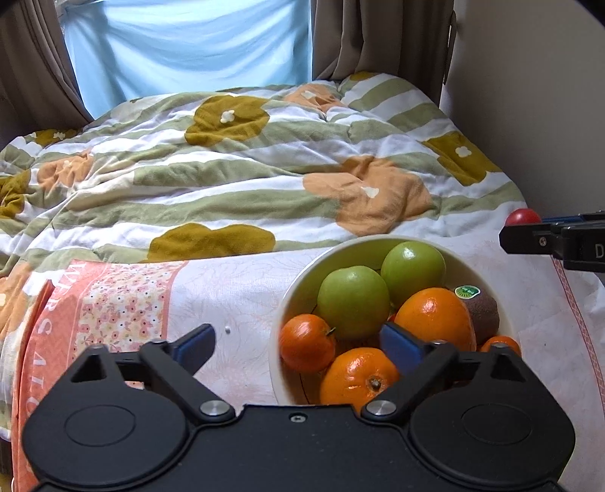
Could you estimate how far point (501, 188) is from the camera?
55.4 centimetres
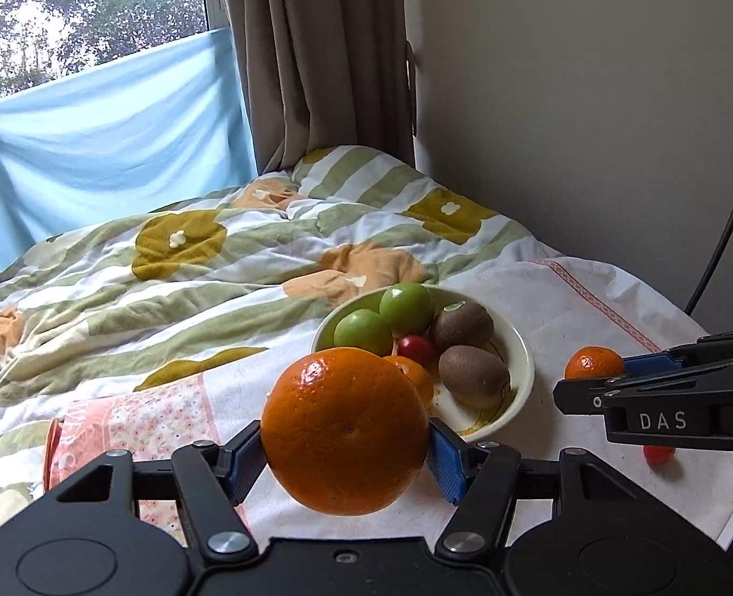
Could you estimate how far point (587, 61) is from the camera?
75.0 centimetres
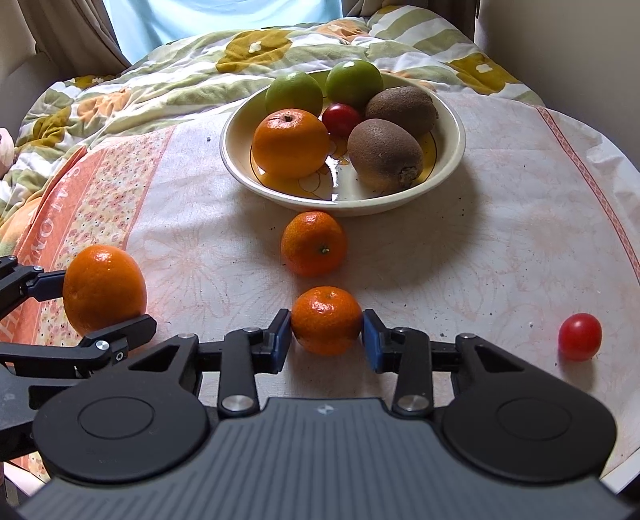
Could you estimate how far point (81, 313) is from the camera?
12.1 centimetres
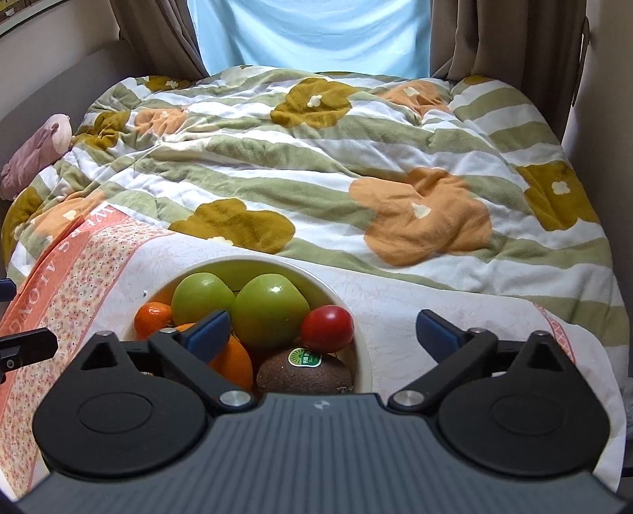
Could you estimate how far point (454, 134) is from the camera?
61.1 centimetres
